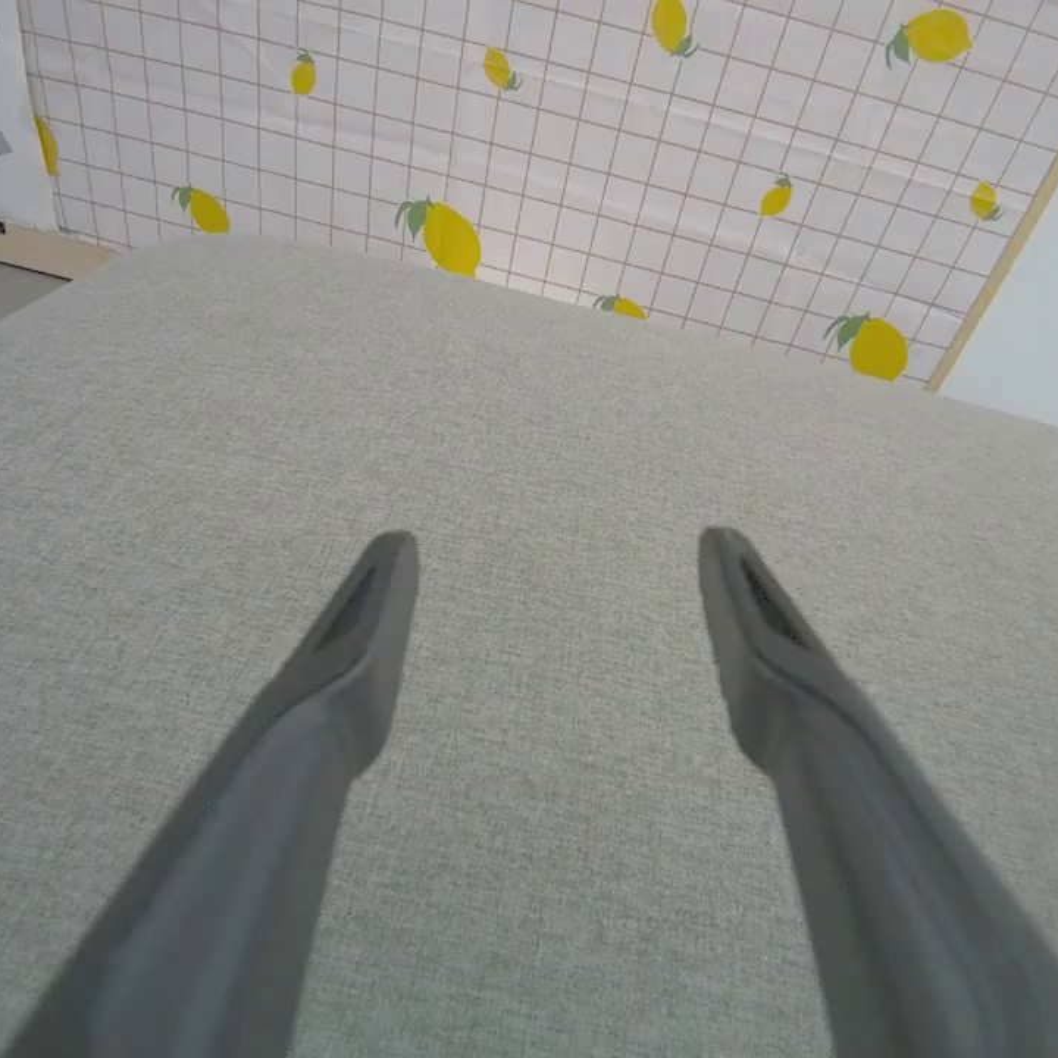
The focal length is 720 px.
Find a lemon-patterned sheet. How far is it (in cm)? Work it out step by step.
Location: (744, 171)
Edges: (58, 192), (1036, 192)
Apparent span = 1036 - 58 = 978 px
True span ≈ 124.1 cm
Distance = focal length · true span / apparent span = 720 · 124.1 / 978 = 91.4 cm
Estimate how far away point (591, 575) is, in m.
0.250
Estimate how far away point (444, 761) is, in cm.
19.3
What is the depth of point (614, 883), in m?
0.178
